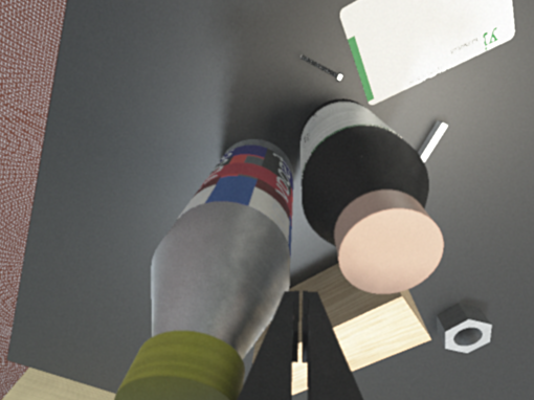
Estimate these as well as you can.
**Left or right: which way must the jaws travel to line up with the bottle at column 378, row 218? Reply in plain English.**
Going by the photo, right.

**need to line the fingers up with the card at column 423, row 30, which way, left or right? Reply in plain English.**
Going by the photo, right.

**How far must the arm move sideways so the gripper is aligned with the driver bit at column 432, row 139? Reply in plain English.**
0.084 metres right, more or less.

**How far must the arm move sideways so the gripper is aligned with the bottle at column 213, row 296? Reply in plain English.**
Should be 0.026 metres left.

